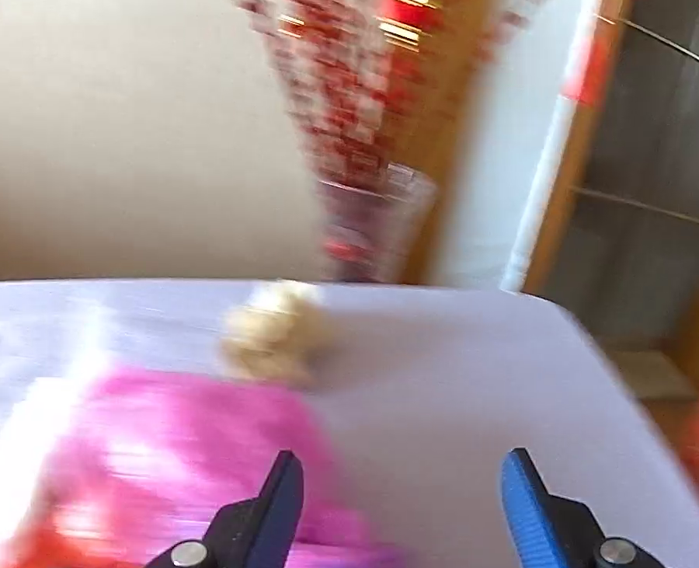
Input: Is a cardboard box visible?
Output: No.
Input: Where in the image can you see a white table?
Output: <485, 382>
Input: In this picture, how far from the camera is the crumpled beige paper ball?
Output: Looks like 10.7 in.
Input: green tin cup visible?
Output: No.
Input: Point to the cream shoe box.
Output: I don't see any cream shoe box in this image.
